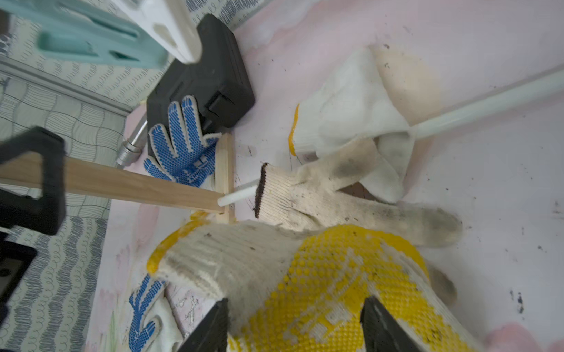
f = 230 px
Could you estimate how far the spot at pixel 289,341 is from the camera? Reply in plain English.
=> From the viewpoint of this photo, the spot at pixel 289,341 is 98mm away.
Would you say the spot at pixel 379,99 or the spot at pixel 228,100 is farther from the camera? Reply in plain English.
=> Of the spot at pixel 379,99 and the spot at pixel 228,100, the more distant from the viewpoint is the spot at pixel 228,100.
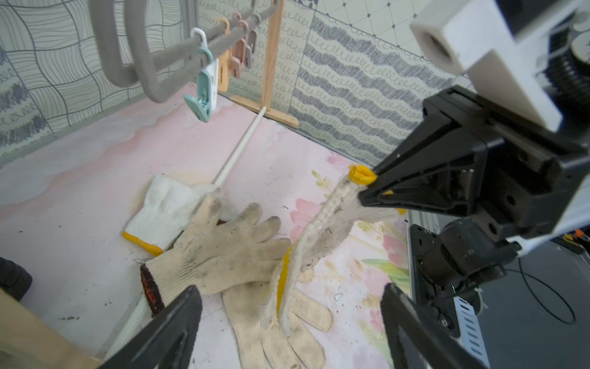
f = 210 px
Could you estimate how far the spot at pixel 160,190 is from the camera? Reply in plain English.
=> From the viewpoint of this photo, the spot at pixel 160,190 is 334mm away.
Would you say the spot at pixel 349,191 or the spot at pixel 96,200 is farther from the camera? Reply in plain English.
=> Of the spot at pixel 349,191 and the spot at pixel 96,200, the more distant from the viewpoint is the spot at pixel 96,200.
